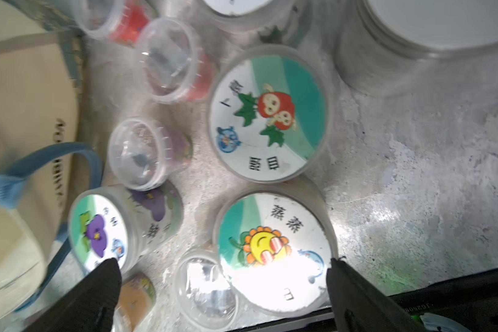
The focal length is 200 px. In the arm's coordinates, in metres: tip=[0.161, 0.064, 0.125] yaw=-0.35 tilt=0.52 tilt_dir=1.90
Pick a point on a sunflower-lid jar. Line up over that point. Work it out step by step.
Sunflower-lid jar: pixel (273, 254)
Where the gripper would land: (249, 232)
Error right in the picture ≈ 0.016 m
Error up in the picture ≈ -0.011 m
Picture right, in the arm's axes = (cos(yaw), sin(yaw)) = (cos(-0.35), sin(-0.35)) = (0.939, -0.343)
Picture up, in the arm's axes = (-sin(yaw), cos(yaw)) = (0.343, 0.939)
Move = error right × picture right + error up × picture up = 0.016 × (0.939, -0.343) + (-0.011) × (0.343, 0.939) = (0.011, -0.016) m
Target = tip + move = (0.161, 0.064) + (0.011, -0.016) = (0.172, 0.048) m
Distance to move = √(0.011² + (-0.016)²) = 0.019 m
Lined up already (within 0.02 m)? 0.019 < 0.02, so yes
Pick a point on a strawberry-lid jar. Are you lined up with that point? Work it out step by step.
Strawberry-lid jar: pixel (269, 115)
Where the gripper would land: (249, 232)
Error right in the picture ≈ 0.012 m
Error up in the picture ≈ 0.072 m
Picture right, in the arm's axes = (cos(yaw), sin(yaw)) = (cos(-0.35), sin(-0.35)) = (0.939, -0.343)
Picture up, in the arm's axes = (-sin(yaw), cos(yaw)) = (0.343, 0.939)
Move = error right × picture right + error up × picture up = 0.012 × (0.939, -0.343) + 0.072 × (0.343, 0.939) = (0.036, 0.063) m
Target = tip + move = (0.161, 0.064) + (0.036, 0.063) = (0.197, 0.127) m
Distance to move = √(0.036² + 0.063²) = 0.073 m
Lined up (within 0.02 m)? 0.073 ≥ 0.02, so no
